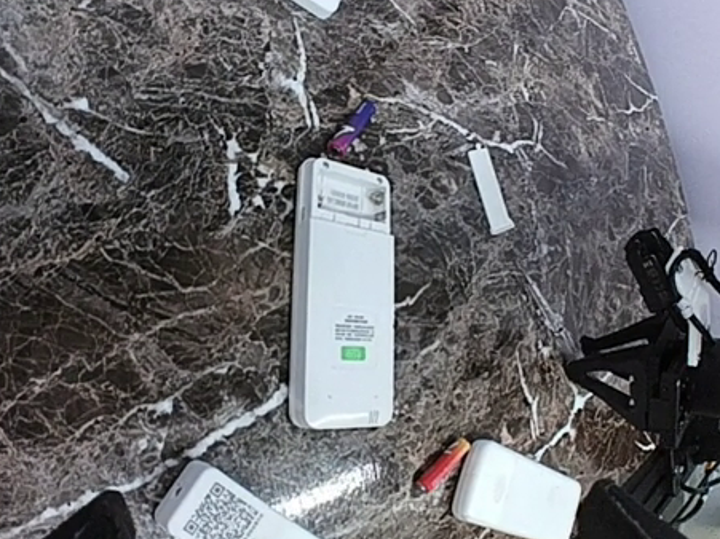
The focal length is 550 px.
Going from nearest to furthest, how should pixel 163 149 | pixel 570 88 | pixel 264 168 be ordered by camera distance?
pixel 163 149 < pixel 264 168 < pixel 570 88

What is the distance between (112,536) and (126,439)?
0.457 feet

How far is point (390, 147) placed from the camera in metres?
0.329

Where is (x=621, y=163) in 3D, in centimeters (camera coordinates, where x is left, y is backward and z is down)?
(-29.0, -55.1, -11.3)

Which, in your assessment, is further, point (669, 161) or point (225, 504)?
point (669, 161)

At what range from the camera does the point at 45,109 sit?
0.204 m

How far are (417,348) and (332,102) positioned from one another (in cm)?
15.1

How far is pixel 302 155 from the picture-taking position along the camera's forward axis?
287 millimetres

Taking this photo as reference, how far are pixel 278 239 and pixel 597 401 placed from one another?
1.087 ft

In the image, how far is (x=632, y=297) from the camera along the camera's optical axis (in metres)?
0.517

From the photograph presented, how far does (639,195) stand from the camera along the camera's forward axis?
568 mm

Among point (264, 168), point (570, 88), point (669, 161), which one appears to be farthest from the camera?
point (669, 161)

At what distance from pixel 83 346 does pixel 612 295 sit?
45.0 centimetres

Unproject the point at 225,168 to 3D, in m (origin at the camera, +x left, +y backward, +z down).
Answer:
(0.065, -0.258, -0.049)

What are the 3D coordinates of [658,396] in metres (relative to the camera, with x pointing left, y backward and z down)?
(-0.204, -0.332, 0.089)

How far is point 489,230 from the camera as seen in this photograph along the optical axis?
37.7 centimetres

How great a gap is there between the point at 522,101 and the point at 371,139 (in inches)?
7.37

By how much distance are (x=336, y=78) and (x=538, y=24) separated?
0.961 feet

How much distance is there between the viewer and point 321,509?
0.263 metres

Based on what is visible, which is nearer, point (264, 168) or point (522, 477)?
point (264, 168)

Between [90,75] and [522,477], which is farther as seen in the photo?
[522,477]

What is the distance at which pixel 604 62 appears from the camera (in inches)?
22.73

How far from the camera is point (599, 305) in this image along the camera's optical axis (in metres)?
0.465
